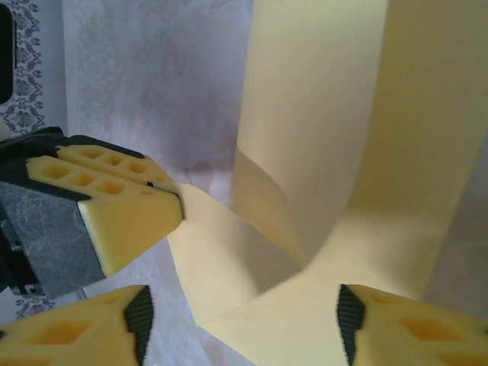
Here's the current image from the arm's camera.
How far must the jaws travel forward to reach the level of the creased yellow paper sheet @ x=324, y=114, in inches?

It's 1.9 in.

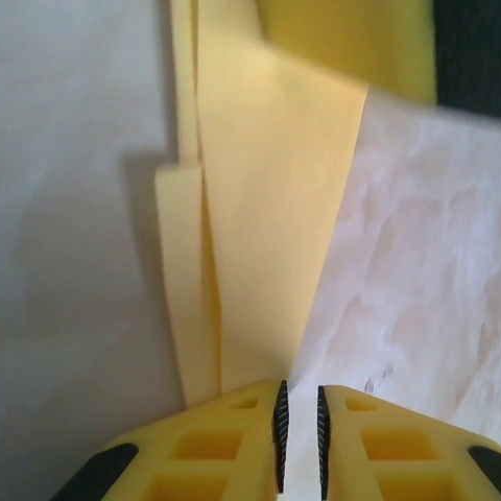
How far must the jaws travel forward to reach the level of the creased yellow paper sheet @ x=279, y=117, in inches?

It's 0.8 in.

